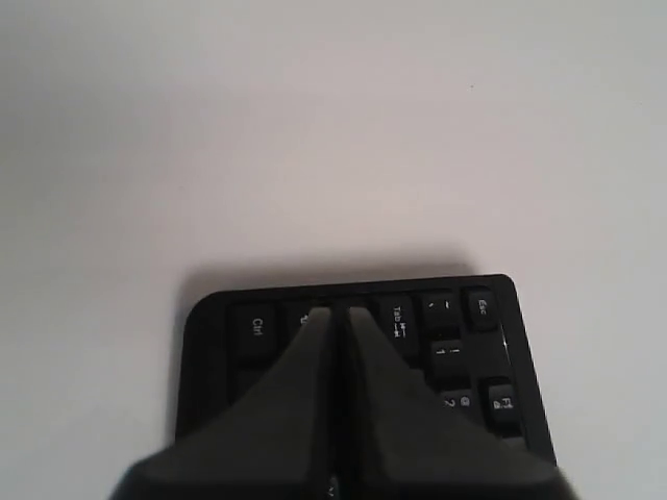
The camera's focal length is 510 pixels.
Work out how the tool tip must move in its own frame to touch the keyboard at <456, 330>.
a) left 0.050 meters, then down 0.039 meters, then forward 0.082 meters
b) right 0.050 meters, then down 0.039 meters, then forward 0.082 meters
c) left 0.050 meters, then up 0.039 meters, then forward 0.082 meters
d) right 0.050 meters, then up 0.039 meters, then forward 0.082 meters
b
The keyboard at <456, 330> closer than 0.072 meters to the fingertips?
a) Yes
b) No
b
